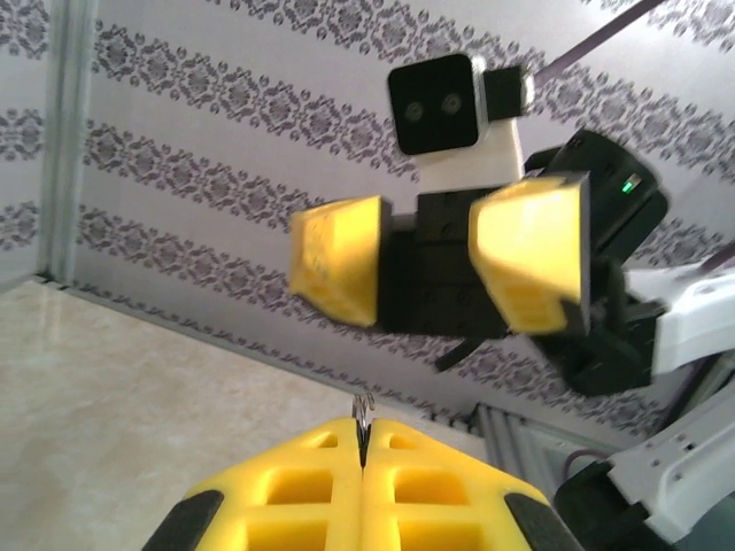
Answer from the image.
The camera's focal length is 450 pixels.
Give me the range from the camera to the surface at (117, 393). Report lengths in centimetres.
51.8
By how much does the camera's distance to the surface at (267, 292) exceed its distance to the surface at (540, 55)? Report lengths in centimetres.
15.6
Camera distance of the surface at (562, 473)? Report lengths in centimetres.
64.1
how far away is the surface at (540, 55) from the surface at (117, 393)
Report lengths in centimetres.
65.6
does the surface at (182, 331) exceed 200 cm in distance from the camera
No
What's the depth to the surface at (703, 23)? Report lengths in centimetres.
53.5
Find the depth of the surface at (29, 171). Report lengths in centimetres.
63.6
What is the direct line distance between the surface at (562, 473) and the surface at (29, 171)? Report lengths in centimetres.
87.5
